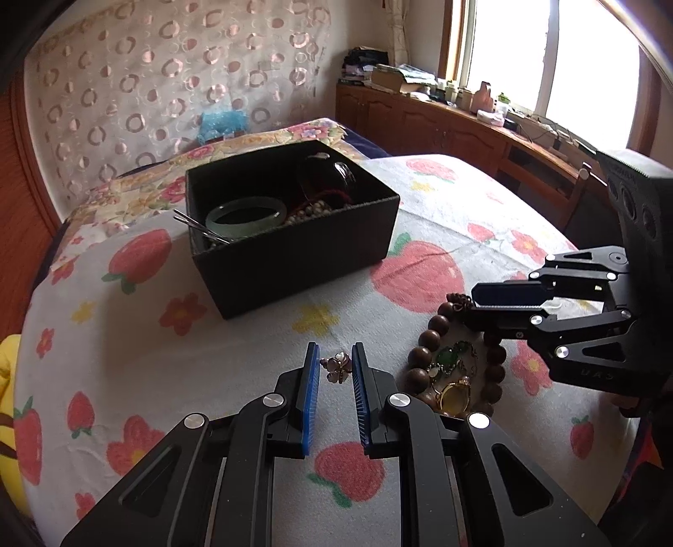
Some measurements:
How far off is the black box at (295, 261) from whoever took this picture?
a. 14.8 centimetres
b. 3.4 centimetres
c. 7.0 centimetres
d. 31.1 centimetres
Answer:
a
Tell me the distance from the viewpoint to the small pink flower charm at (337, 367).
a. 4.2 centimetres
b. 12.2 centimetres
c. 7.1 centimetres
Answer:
b
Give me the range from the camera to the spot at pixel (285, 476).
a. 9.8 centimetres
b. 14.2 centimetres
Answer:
a
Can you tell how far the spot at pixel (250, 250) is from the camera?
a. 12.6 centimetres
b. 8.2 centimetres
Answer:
a
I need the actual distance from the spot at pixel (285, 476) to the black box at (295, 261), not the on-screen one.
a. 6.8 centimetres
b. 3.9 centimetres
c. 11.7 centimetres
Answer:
c
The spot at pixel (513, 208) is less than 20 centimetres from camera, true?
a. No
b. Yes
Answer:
a
